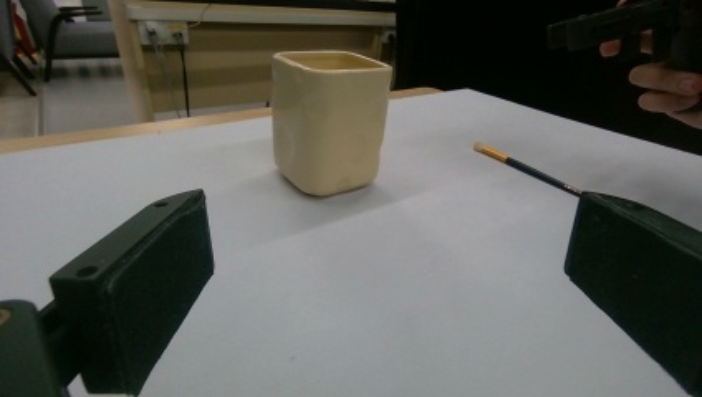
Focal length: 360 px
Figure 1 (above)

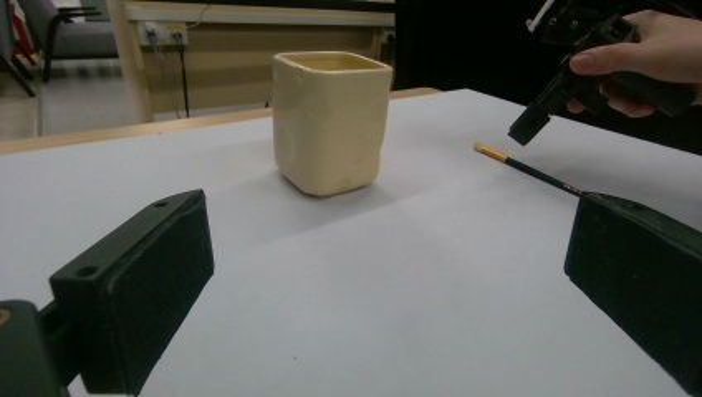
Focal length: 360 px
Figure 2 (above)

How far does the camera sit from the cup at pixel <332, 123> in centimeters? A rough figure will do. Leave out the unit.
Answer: 28
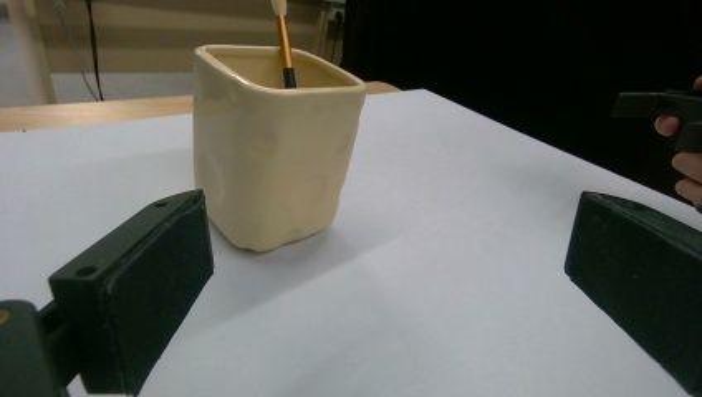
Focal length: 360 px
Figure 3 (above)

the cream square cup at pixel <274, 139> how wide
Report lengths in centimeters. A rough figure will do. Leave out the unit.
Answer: 10
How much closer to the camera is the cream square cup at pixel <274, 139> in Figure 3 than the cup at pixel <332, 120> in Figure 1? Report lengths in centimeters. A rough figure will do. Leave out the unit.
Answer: 9
